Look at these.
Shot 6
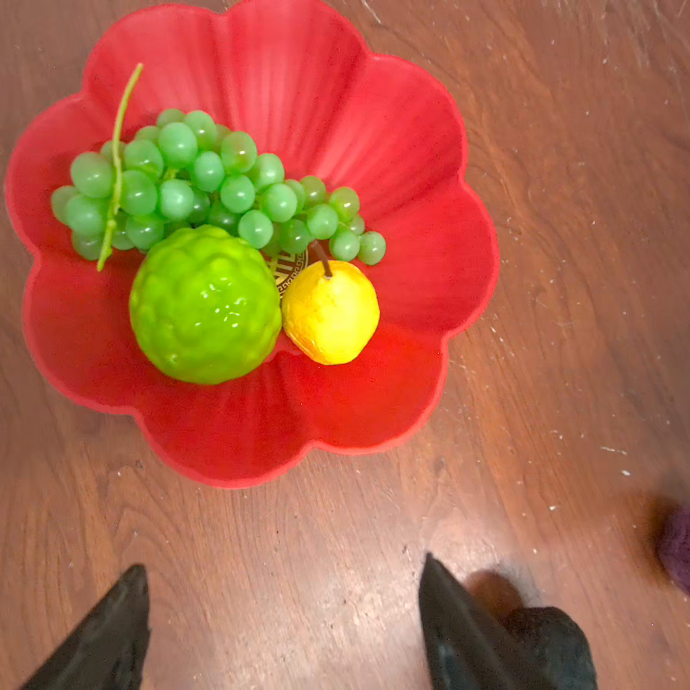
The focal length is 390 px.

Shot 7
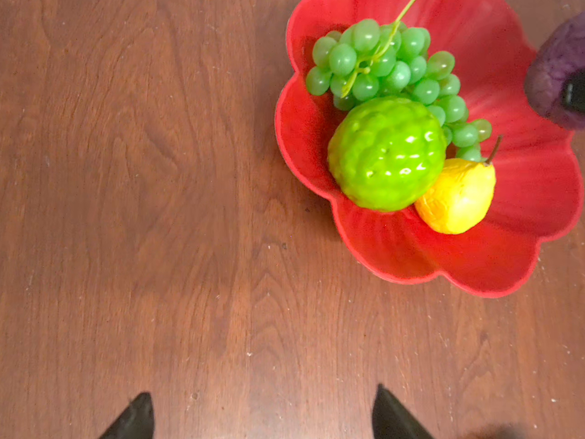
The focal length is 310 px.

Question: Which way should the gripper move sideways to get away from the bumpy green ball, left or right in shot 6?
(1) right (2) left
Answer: (1)

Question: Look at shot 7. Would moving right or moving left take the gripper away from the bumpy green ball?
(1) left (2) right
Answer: (1)

